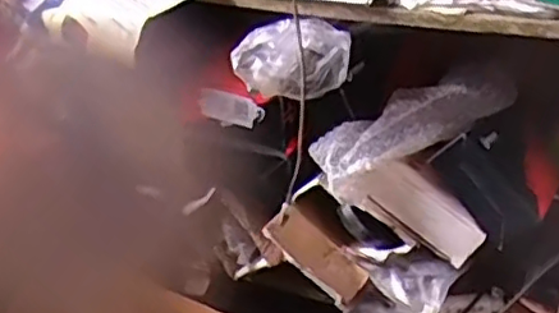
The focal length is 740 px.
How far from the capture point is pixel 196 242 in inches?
37.68

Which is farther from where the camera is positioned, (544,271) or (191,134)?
(191,134)

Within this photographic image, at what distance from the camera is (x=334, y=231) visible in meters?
0.82

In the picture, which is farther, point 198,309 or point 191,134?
point 191,134

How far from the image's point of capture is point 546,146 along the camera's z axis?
878mm

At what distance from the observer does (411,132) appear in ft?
2.52

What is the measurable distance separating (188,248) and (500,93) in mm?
436

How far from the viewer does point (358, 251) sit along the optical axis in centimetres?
81.9

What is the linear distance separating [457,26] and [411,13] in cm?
4.7

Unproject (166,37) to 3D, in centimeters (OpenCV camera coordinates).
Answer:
(-12.6, -13.3, 83.5)

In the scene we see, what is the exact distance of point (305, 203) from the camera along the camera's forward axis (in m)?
0.82

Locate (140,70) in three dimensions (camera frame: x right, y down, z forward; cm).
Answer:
(-16.0, -9.8, 85.1)

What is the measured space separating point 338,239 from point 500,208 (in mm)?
179

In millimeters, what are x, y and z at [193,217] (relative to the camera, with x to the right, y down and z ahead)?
(-109, 78, 941)

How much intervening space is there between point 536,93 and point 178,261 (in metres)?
0.50

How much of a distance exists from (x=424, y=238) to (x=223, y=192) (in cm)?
25.1

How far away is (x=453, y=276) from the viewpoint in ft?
2.59

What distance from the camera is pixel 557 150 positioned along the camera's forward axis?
0.88 metres

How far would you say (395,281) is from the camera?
811 mm

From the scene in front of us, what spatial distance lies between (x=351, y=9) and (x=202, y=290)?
0.44 meters

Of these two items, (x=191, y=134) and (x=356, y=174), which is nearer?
(x=356, y=174)
